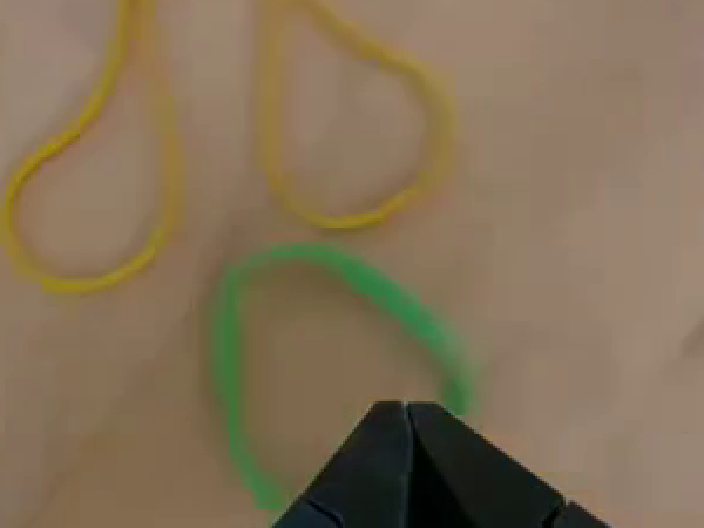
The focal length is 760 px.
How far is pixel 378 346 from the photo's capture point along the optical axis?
0.164 m

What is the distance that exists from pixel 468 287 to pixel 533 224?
2.0 cm

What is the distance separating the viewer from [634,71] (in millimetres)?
172

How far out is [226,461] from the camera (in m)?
0.158

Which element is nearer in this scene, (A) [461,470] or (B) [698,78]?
(A) [461,470]

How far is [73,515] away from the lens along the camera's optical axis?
6.03 inches

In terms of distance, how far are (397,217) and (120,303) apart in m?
0.061

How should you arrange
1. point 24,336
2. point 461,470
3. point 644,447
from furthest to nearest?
point 644,447, point 24,336, point 461,470

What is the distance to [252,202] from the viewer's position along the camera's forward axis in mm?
159

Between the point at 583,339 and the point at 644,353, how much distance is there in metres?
0.015

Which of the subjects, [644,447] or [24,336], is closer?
[24,336]

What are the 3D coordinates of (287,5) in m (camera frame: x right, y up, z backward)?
(-0.014, 0.053, -0.160)

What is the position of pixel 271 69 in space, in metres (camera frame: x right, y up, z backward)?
(-0.017, 0.040, -0.160)

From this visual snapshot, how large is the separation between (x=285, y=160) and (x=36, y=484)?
0.085 metres

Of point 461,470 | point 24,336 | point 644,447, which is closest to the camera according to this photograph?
point 461,470

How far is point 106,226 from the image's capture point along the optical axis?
15.4cm

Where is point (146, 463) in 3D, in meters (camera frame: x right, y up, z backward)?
(-0.043, -0.042, -0.156)

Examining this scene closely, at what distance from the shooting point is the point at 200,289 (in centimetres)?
15.8

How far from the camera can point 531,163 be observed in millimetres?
169

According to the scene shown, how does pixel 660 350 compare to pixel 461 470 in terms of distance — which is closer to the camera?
pixel 461 470

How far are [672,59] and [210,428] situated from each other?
5.09 inches

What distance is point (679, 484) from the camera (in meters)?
0.175

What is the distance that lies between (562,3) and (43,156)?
114mm
